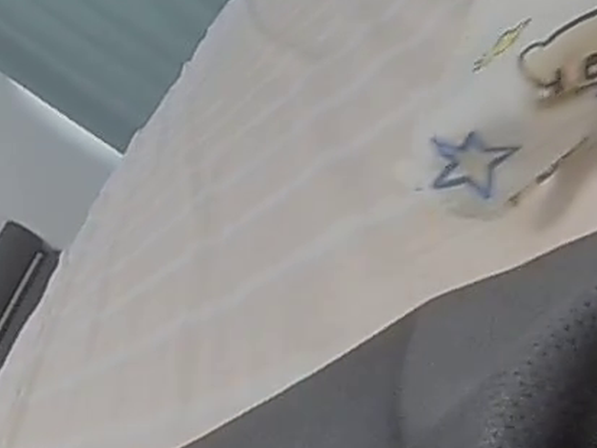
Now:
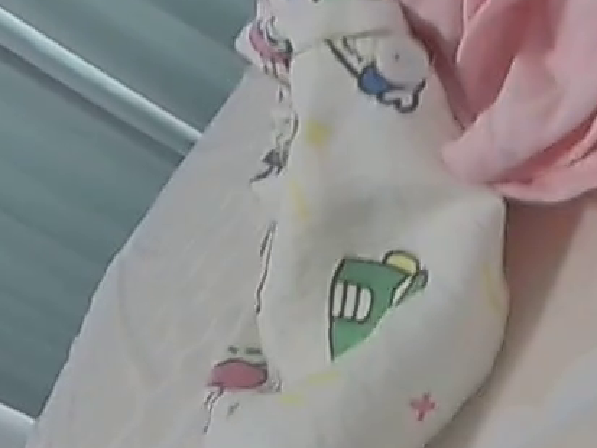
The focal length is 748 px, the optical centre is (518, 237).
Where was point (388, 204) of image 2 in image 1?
out of view
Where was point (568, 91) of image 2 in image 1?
out of view
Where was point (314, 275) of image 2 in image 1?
out of view
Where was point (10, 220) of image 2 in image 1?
out of view
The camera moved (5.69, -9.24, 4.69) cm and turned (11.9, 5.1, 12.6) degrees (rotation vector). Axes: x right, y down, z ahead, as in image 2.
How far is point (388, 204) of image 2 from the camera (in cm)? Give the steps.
Match in image 1: out of view, so can't triangulate
Estimated depth ≈ 20.9 cm
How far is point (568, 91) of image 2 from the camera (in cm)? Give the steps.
Match in image 1: out of view, so can't triangulate
Estimated depth ≈ 18.8 cm
